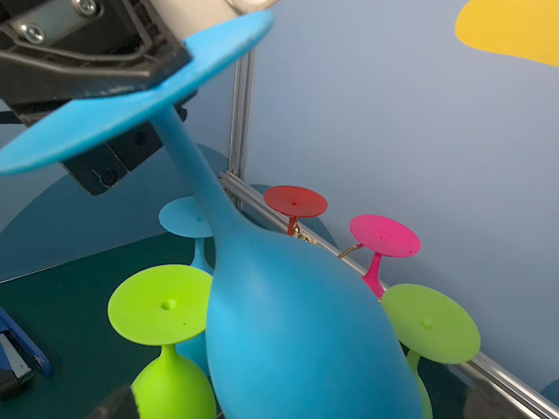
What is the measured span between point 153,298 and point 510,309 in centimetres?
53.1

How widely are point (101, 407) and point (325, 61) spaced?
70.6cm

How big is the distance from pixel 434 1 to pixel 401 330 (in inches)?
18.82

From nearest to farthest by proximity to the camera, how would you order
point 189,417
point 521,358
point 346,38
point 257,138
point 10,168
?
point 10,168 → point 189,417 → point 521,358 → point 346,38 → point 257,138

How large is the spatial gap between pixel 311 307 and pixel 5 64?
0.421 ft

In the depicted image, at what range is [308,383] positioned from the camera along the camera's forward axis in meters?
0.115

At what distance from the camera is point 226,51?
0.094 metres

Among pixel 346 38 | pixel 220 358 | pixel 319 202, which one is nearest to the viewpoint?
pixel 220 358

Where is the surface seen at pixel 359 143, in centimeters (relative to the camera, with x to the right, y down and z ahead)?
(15.7, -12.2, 67.9)

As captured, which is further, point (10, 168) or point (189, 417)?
point (189, 417)

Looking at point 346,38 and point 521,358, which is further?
point 346,38

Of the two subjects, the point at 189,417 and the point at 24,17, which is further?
the point at 189,417

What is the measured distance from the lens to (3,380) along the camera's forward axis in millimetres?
498

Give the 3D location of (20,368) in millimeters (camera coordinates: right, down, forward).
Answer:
(-357, 205, 514)

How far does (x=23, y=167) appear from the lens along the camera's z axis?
3.11 inches

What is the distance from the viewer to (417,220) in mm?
622

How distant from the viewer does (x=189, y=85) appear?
9.4 centimetres

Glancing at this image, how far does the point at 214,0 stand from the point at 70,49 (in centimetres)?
7.8

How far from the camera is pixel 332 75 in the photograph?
0.693 metres

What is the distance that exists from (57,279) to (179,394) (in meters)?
0.542

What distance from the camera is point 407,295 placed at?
29.7 centimetres

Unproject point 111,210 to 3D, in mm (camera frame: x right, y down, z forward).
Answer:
(-374, -1, 811)

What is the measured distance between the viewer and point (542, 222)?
47.6cm
